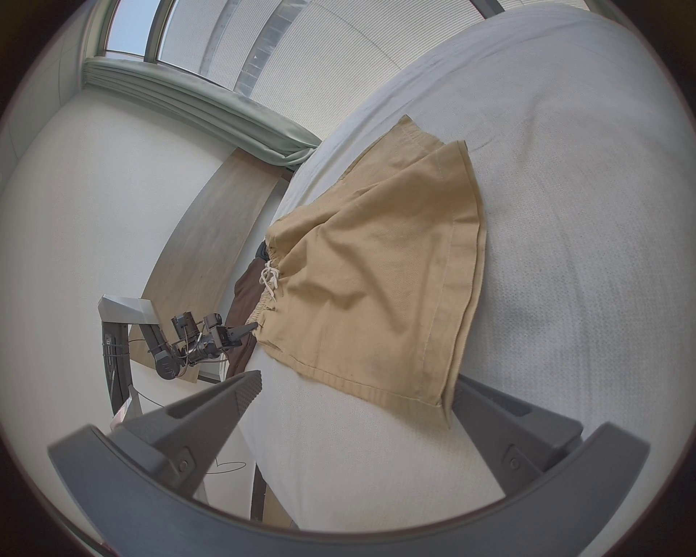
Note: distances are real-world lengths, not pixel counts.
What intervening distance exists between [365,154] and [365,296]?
0.992ft

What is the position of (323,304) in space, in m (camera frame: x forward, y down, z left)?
(0.254, 0.034, 0.033)

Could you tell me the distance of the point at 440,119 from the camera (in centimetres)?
20.3

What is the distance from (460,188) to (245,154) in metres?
1.493

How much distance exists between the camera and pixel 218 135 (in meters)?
0.913

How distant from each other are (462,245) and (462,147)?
74 millimetres

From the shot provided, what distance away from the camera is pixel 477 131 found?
14.6cm

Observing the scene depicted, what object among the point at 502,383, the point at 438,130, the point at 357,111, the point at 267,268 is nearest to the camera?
the point at 502,383

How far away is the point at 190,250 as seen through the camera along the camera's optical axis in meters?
0.797

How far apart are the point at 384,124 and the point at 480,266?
43.0cm

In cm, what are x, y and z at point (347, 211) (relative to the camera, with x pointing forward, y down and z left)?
(20.7, -7.7, 0.0)

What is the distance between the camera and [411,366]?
0.410 feet

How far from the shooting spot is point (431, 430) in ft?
0.314

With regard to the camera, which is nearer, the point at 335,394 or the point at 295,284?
the point at 335,394

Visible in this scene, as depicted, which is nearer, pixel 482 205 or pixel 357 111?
pixel 482 205

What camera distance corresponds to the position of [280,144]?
1.045 meters

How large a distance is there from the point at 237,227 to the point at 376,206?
1.067m

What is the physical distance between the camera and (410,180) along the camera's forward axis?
0.479 ft

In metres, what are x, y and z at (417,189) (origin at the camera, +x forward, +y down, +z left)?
(0.145, -0.076, -0.059)

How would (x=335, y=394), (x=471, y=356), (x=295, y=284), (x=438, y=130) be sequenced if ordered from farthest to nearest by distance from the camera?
(x=295, y=284)
(x=438, y=130)
(x=335, y=394)
(x=471, y=356)

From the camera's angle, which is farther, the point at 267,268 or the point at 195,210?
the point at 195,210

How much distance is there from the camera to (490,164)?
0.126m

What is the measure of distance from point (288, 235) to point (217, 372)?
0.911 meters
